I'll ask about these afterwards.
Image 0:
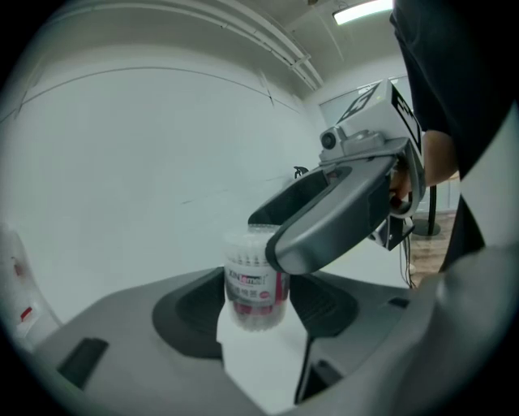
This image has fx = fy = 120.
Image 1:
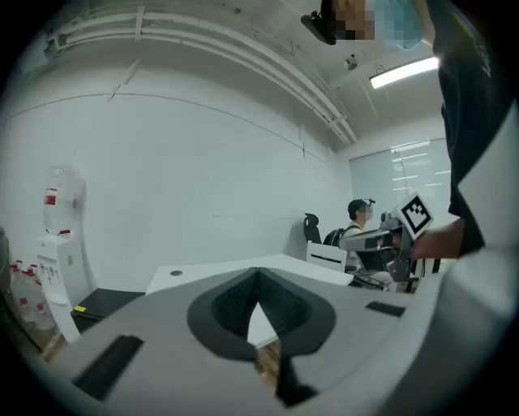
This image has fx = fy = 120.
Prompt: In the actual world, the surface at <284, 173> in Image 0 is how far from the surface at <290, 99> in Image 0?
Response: ~167.2 centimeters

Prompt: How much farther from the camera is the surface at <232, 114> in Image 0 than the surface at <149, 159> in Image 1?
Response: 18.4 centimeters

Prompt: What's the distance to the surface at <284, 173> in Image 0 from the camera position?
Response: ~131.0 centimeters

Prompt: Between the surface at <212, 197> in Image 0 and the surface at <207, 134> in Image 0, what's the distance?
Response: ~44.2 centimeters

